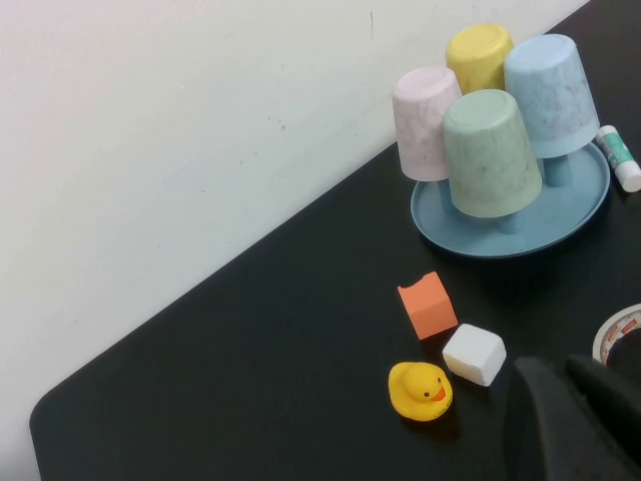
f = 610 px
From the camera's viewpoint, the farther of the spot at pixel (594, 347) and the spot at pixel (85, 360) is the spot at pixel (85, 360).
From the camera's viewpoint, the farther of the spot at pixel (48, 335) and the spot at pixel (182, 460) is the spot at pixel (48, 335).
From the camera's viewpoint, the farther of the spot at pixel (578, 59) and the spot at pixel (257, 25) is the spot at pixel (257, 25).
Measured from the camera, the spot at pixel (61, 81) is 0.52 meters away.
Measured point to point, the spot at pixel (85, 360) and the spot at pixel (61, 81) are 0.30 meters apart.
